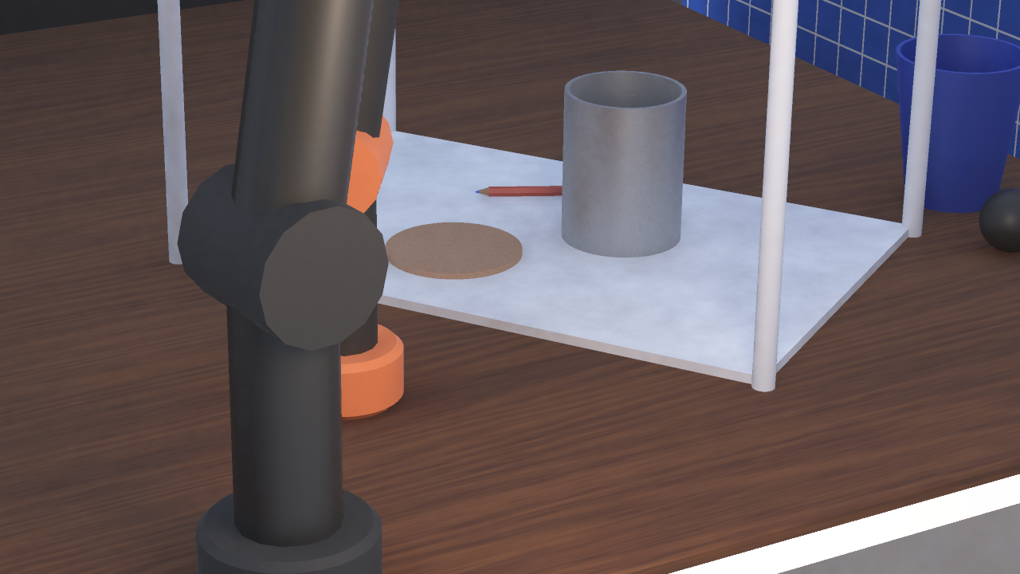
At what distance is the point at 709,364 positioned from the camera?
144.8cm

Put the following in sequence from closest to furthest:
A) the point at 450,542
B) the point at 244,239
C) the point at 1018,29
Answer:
the point at 244,239, the point at 450,542, the point at 1018,29

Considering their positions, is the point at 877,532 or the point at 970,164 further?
the point at 970,164

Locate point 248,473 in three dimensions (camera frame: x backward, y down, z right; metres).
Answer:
(-1.172, 0.090, -0.125)

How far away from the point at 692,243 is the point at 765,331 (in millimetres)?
219

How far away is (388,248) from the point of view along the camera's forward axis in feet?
5.248

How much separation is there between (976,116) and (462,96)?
0.439m

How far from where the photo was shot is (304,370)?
114.6 cm

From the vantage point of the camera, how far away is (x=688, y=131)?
1.852m

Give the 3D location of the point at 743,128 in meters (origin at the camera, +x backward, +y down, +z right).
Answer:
(-1.859, -0.120, 0.177)

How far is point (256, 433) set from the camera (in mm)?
1159

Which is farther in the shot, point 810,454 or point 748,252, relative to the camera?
point 748,252

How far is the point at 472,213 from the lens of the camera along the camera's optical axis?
5.483ft

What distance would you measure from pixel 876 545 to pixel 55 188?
89.7cm

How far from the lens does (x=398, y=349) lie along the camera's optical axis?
1.397m

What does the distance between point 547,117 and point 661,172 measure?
1.001ft

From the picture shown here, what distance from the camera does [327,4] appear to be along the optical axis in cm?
108.8
